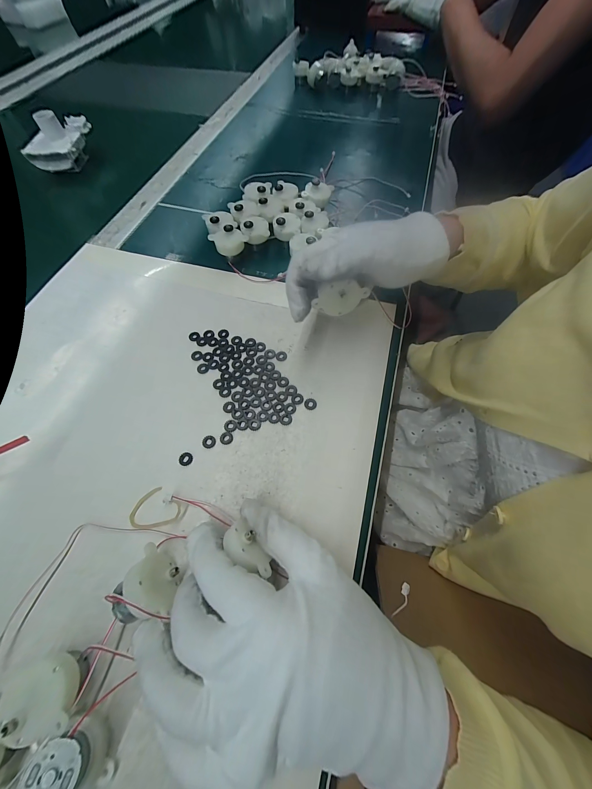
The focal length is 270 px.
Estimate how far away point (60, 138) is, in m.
0.372
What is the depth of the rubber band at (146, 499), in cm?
19.8
